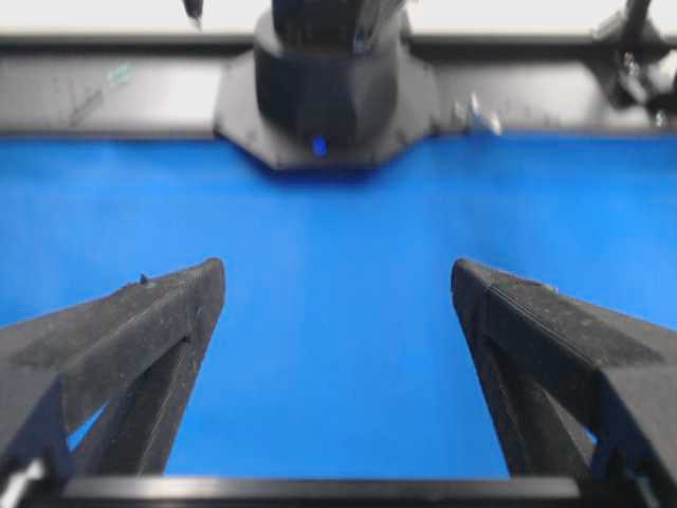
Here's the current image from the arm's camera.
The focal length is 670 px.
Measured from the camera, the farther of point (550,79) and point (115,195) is point (550,79).
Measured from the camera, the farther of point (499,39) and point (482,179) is point (499,39).
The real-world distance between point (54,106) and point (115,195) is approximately 0.154m.
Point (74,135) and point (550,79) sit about 0.456m from each other.
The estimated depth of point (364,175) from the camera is 0.563m.
